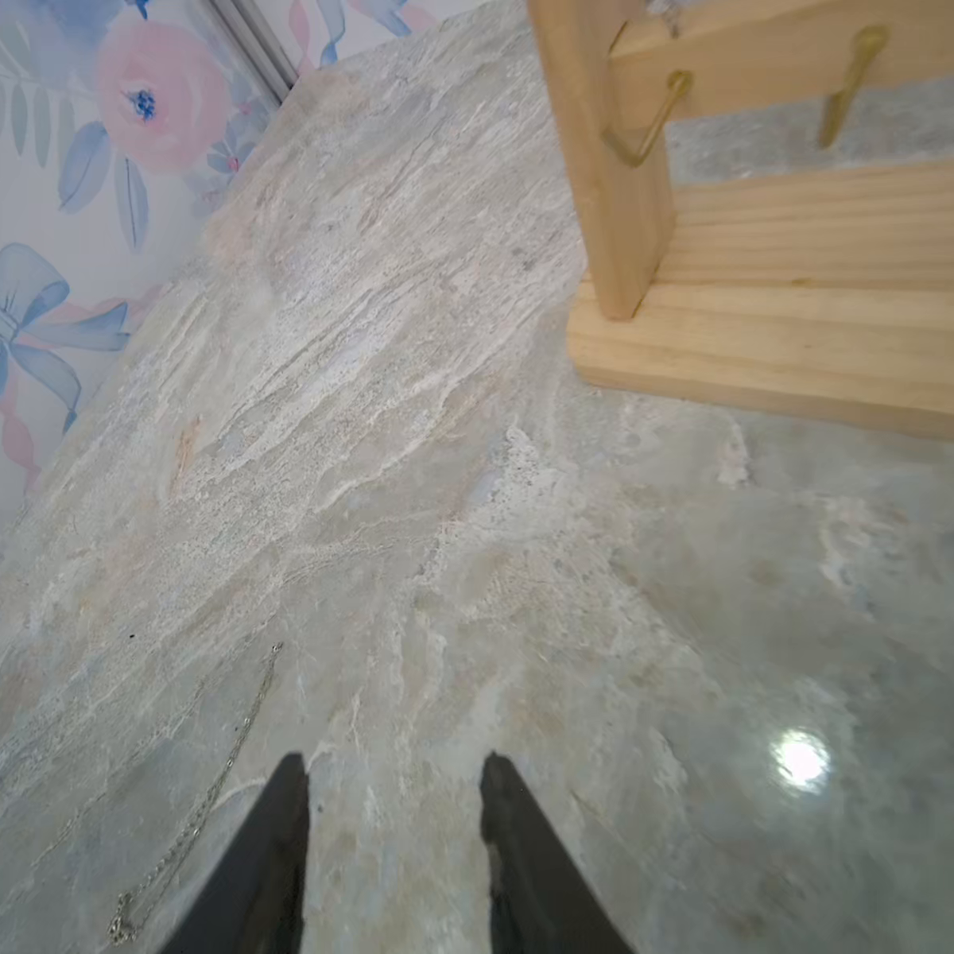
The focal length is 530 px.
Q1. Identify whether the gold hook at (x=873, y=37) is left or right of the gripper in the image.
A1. right

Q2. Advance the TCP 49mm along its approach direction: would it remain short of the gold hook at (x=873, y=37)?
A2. Yes.

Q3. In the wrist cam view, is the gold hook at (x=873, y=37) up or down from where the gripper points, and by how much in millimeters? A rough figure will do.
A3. up by 117

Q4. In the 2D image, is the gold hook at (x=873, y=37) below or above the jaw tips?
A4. Above.

